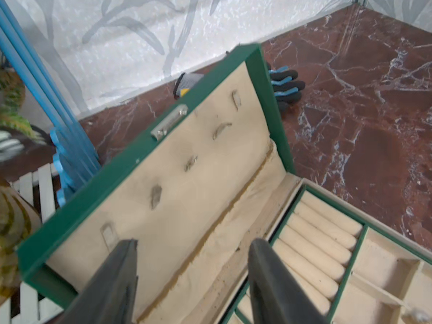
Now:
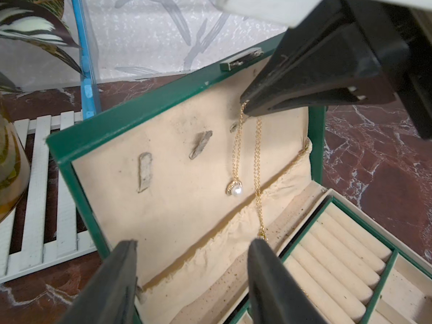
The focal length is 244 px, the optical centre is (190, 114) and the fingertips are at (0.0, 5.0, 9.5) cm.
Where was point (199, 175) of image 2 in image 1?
[164, 217]
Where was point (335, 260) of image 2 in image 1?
[310, 247]
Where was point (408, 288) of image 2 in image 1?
[382, 255]
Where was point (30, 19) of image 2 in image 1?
out of view
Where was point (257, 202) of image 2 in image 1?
[230, 215]
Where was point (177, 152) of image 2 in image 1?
[136, 209]
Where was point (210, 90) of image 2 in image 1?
[150, 155]
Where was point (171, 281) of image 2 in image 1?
[161, 308]
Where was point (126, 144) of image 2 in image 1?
[86, 225]
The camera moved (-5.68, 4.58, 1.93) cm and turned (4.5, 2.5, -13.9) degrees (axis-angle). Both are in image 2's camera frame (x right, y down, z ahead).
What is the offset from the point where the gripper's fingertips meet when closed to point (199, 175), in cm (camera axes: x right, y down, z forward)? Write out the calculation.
Match in image 1: (164, 217)
Lens distortion: small
Corrected for the turn = (164, 217) rotated by (-4.5, -2.5, 13.9) degrees = (125, 230)
Parallax in x = 125 - 199 = -74 px
Pixels from centre = 125 - 190 = -65 px
Depth = (focal length · move right - pixels from centre · move ahead) / parallax = (244 · (-5.68) - (-65) · 1.93) / (-74) = (-1385.92 - (-125.45)) / (-74) = -1260.47 / (-74) = 17.0 cm
Right of the camera ≈ 0.6 cm
Down from the camera ≈ 4.0 cm
Offset = (right, down, depth) - fingertips = (0.6, 4.0, 17.0) - (0.0, 5.0, 9.5) = (0.6, -1.0, 7.5) cm
Between the fingers? no
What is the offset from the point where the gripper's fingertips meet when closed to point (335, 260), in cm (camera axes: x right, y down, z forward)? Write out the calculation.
Match in image 1: (310, 247)
Lens distortion: small
Corrected for the turn = (310, 247) rotated by (-4.5, -2.5, 13.9) degrees = (264, 295)
Parallax in x = 264 - 335 = -71 px
Pixels from centre = 264 - 190 = 74 px
Depth = (focal length · move right - pixels from centre · move ahead) / parallax = (244 · (-5.68) - 74 · 1.93) / (-71) = (-1385.92 - 142.82) / (-71) = -1528.74 / (-71) = 21.5 cm
Right of the camera ≈ 12.8 cm
Down from the camera ≈ 12.1 cm
Offset = (right, down, depth) - fingertips = (12.8, 12.1, 21.5) - (0.0, 5.0, 9.5) = (12.8, 7.1, 12.0) cm
Between the fingers? no
